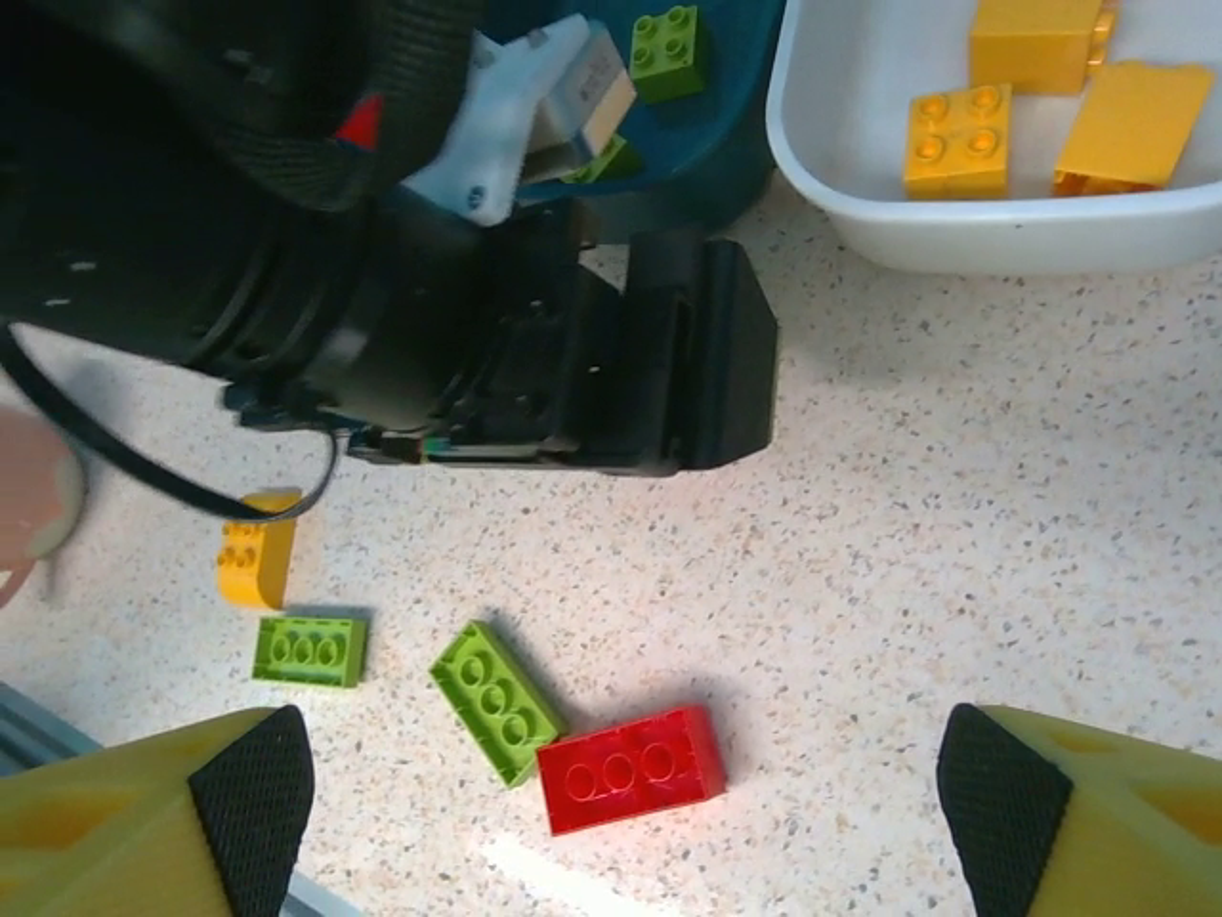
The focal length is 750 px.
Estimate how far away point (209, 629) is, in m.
0.414
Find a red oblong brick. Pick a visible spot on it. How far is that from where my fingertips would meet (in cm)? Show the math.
Where the fingertips would meet: pixel (624, 743), depth ≈ 9.3 cm
Red oblong brick: pixel (631, 768), depth ≈ 26.5 cm
Ahead = object depth - fingertip depth = 26.5 - 9.3 = 17.2 cm
Right of the fingertips ≈ 0.5 cm
Down from the fingertips ≈ 7.3 cm
Straight-line distance = √(ahead² + right² + down²) = √(17.2² + 0.5² + 7.3²) = 18.7 cm
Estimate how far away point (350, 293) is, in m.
0.149
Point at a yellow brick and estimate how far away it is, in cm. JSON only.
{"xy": [254, 556], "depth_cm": 38.2}
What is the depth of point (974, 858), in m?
0.086
